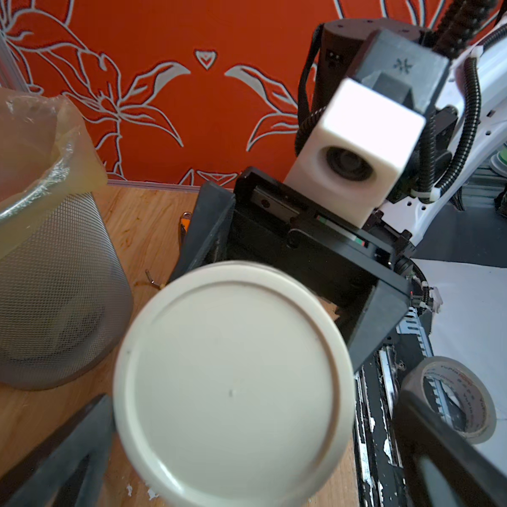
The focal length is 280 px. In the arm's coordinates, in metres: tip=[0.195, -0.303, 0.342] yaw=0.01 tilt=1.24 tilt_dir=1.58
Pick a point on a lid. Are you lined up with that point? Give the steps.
Lid: pixel (234, 374)
Where the gripper would land if lowered straight down: (251, 406)
Error right in the image ≈ -0.005 m
Error up in the image ≈ 0.003 m
Image right, in the arm's axes = (cos(yaw), sin(yaw)) = (cos(0.01), sin(0.01)) = (1.000, 0.010)
Image up, in the arm's axes = (-sin(yaw), cos(yaw)) = (-0.010, 1.000)
Move = error right × image right + error up × image up = -0.005 × (1.000, 0.010) + 0.003 × (-0.010, 1.000) = (-0.005, 0.003) m
New position = tip + move = (0.195, -0.303) + (-0.005, 0.003) = (0.190, -0.300) m
Length of the move = √((-0.005)² + 0.003²) = 0.006 m
Lined up (within 0.02 m)? 0.006 < 0.02, so yes
